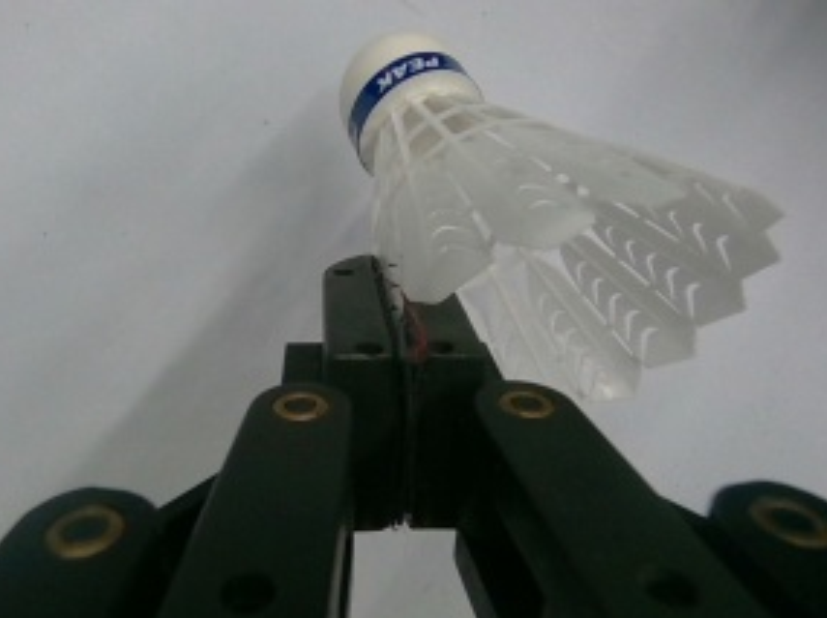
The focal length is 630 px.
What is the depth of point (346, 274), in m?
0.112
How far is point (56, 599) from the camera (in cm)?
5.3
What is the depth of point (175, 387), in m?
0.142
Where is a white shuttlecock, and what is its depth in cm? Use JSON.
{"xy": [596, 248], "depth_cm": 9.8}
